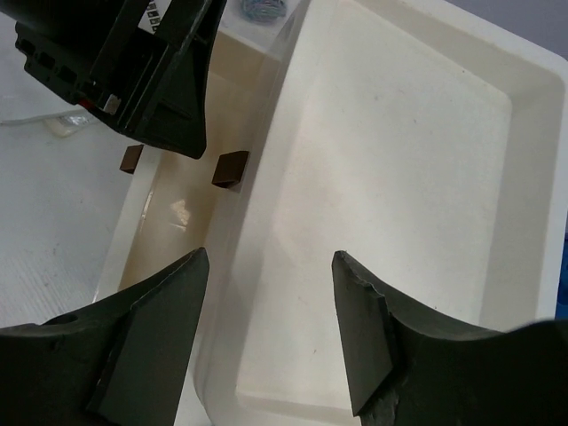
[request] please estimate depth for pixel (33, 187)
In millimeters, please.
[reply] approximately 347 mm
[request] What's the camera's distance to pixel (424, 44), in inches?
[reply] approximately 9.2 in
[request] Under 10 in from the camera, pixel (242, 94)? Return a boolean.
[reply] false
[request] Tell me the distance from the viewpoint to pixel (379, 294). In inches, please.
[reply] approximately 3.7 in
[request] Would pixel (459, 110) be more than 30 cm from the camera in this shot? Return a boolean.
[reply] false
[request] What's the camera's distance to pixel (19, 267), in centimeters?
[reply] approximately 33.9 cm
